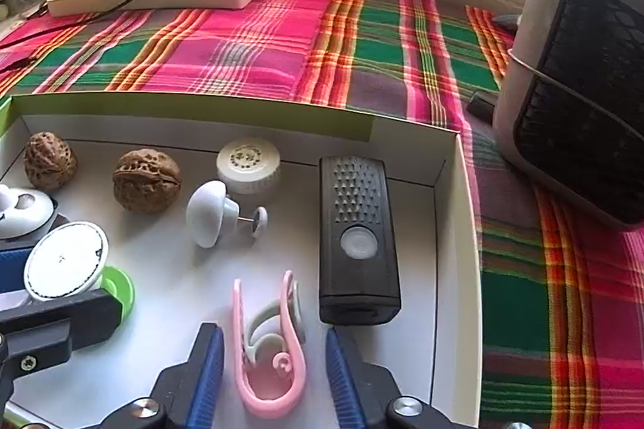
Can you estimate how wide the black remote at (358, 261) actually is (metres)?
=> 0.026 metres
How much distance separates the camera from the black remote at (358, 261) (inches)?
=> 4.9 inches
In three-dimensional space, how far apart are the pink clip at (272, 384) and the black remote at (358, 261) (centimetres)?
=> 4.8 centimetres
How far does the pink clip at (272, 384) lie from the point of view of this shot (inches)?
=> 4.4 inches
